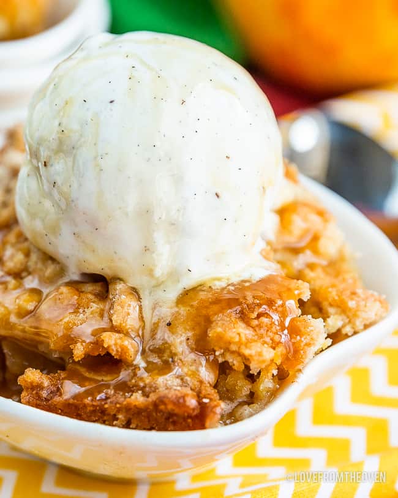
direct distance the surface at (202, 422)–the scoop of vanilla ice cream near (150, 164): 5cm
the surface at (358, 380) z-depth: 26cm
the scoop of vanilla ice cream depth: 21cm
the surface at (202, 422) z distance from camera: 20cm
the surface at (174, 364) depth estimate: 21cm
